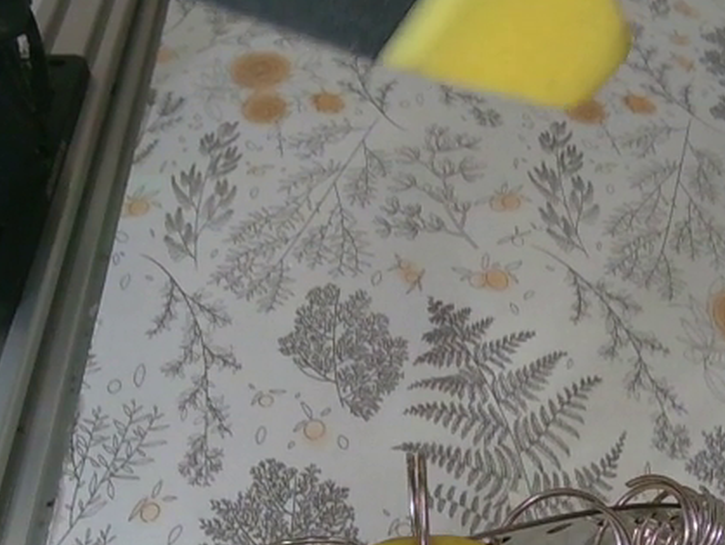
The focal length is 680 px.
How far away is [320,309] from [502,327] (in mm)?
89

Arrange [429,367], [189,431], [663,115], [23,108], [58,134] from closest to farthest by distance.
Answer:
[189,431] → [429,367] → [23,108] → [58,134] → [663,115]

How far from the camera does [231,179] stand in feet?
1.28

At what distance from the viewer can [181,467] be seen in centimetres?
27.9

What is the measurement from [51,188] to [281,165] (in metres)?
0.12

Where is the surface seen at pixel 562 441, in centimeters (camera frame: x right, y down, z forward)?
(8.7, 7.3, 28.4)

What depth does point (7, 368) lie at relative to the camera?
31.1 centimetres

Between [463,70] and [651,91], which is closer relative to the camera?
[463,70]

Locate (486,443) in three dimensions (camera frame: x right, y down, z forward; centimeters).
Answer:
(5.3, 7.3, 28.4)

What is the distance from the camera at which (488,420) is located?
29.2 cm

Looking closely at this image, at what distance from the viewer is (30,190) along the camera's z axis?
36.2 centimetres

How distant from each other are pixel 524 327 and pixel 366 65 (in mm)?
227

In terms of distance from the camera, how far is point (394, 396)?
300mm

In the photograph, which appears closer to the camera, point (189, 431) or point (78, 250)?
point (189, 431)

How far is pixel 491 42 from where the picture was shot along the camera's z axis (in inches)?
3.85

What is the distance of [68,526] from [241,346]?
0.10 meters

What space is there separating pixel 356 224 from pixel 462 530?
171 mm

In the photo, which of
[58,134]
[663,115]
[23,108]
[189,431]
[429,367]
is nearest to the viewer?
[189,431]

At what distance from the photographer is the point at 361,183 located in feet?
1.27

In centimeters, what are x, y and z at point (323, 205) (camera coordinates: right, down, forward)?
(-2.1, -3.6, 37.6)

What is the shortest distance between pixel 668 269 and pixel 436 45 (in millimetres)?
295

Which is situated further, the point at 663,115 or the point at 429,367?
the point at 663,115

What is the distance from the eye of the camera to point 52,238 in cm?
35.4
